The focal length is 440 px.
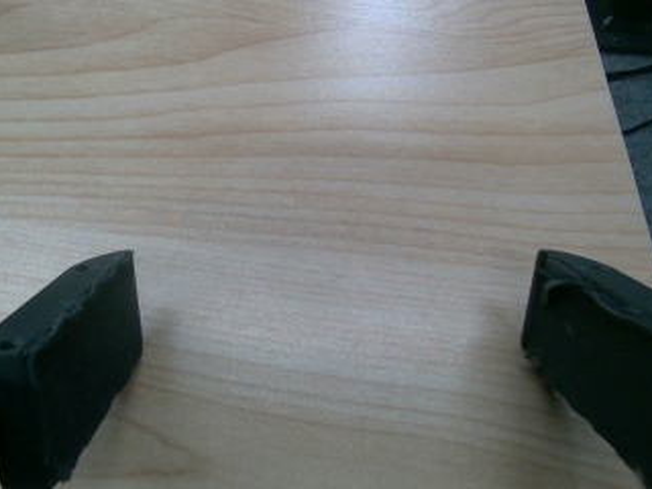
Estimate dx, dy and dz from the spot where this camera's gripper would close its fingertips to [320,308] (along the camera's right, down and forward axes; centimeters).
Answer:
(-0.2, 0.9, -0.9)

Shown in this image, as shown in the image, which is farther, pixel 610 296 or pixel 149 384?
pixel 149 384

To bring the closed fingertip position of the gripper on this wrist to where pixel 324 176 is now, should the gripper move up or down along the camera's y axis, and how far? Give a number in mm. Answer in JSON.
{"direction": "up", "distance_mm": 25}

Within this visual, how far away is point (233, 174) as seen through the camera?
0.395ft

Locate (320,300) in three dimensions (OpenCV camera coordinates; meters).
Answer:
(-0.001, 0.013, 0.104)

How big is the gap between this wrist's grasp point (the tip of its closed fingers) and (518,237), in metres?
0.049

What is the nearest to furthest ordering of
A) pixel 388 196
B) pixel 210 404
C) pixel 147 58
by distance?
pixel 210 404, pixel 388 196, pixel 147 58

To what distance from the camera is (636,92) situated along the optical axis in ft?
3.888

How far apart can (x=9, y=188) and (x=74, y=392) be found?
8.0 cm

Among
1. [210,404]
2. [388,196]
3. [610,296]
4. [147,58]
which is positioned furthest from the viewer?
[147,58]

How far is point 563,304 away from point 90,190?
0.113m

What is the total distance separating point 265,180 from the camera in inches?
4.72

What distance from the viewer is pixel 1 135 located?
0.400 ft

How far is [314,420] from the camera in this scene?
0.301ft

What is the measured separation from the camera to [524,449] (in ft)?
0.303

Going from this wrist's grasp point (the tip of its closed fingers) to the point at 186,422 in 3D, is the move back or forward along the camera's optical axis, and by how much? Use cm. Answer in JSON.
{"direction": "back", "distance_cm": 2.3}

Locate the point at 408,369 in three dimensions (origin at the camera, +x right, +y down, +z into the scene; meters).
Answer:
(0.018, 0.027, 0.098)

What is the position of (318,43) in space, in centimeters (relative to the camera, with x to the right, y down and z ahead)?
(-0.3, -6.7, 14.7)

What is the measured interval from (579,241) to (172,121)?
0.116 metres

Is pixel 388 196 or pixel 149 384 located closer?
pixel 149 384

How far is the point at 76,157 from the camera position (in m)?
0.120

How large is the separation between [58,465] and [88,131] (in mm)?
97

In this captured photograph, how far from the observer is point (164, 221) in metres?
0.112

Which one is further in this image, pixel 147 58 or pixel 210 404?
pixel 147 58

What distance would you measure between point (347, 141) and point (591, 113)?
0.075 metres

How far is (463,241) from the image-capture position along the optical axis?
11.5 centimetres

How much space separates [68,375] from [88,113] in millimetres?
95
